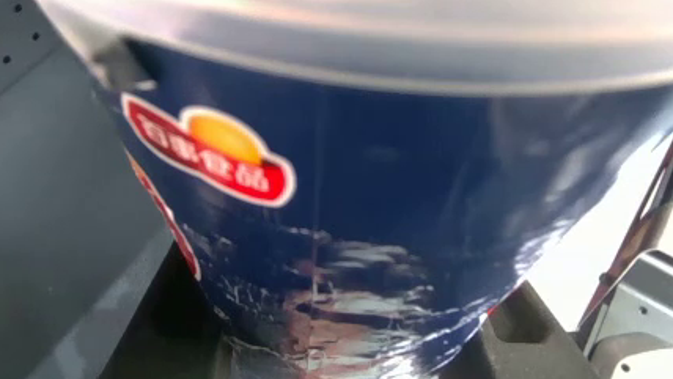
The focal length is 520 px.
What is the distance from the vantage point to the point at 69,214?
0.293 metres

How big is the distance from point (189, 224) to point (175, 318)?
0.099 feet

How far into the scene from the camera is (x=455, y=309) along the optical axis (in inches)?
2.68

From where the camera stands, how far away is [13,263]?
280 millimetres

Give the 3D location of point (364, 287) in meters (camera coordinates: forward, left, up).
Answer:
(0.061, -0.003, -0.011)

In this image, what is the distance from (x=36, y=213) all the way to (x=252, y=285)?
0.280 m

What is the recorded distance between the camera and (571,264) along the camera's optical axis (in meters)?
0.464

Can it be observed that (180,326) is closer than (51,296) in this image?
Yes

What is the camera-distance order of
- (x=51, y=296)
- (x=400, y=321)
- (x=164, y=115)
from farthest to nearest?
(x=51, y=296) → (x=400, y=321) → (x=164, y=115)

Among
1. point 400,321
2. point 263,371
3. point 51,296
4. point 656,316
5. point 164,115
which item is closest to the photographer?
point 164,115

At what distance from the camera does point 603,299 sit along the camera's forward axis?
0.442 metres

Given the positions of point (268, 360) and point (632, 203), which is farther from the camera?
point (632, 203)

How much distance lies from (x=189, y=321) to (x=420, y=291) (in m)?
0.042

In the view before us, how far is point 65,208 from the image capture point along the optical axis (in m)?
0.294

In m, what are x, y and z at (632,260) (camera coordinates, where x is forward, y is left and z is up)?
(0.436, -0.237, -0.058)

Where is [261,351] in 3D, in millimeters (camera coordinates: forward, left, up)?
(82, 12, -26)

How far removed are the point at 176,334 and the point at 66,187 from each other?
0.844 ft

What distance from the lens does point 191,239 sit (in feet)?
0.210

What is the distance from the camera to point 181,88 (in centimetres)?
4.3

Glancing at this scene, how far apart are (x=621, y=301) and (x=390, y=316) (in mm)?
431

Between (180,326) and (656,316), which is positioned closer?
(180,326)

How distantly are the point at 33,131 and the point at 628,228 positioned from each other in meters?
0.490

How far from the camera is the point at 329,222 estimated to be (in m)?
0.051
